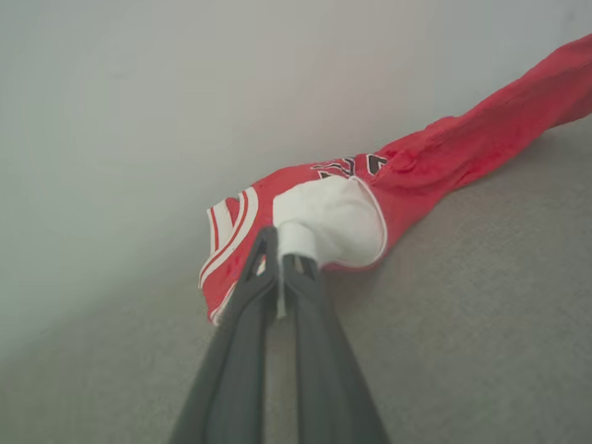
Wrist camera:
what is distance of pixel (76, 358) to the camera 250 millimetres
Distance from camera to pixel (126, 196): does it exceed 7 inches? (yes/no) Yes
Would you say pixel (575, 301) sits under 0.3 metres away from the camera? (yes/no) Yes
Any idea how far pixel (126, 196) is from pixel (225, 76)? 199 millimetres
